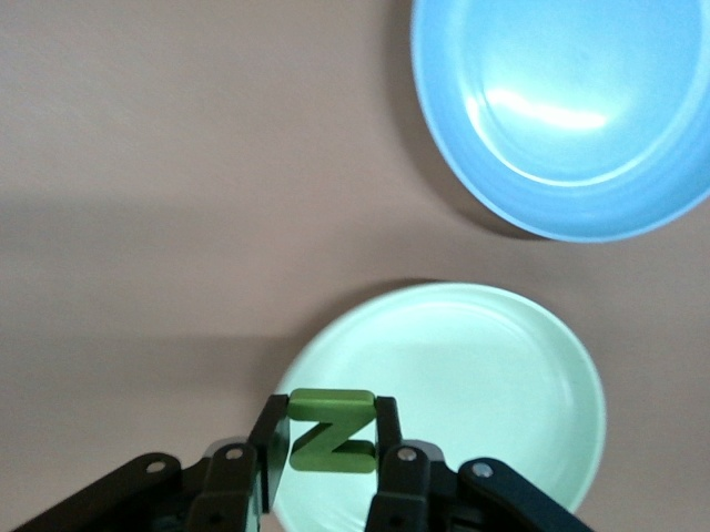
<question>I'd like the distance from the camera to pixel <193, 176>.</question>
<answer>About 23 cm.</answer>
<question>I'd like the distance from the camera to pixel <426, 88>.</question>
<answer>About 20 cm.</answer>
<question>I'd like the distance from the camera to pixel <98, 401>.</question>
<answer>About 24 cm.</answer>
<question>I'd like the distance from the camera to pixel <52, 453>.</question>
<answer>About 25 cm.</answer>
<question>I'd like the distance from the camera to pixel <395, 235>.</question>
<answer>About 24 cm.</answer>
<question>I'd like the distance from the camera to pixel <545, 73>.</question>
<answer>About 22 cm.</answer>
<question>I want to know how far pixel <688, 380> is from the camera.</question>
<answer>About 28 cm.</answer>
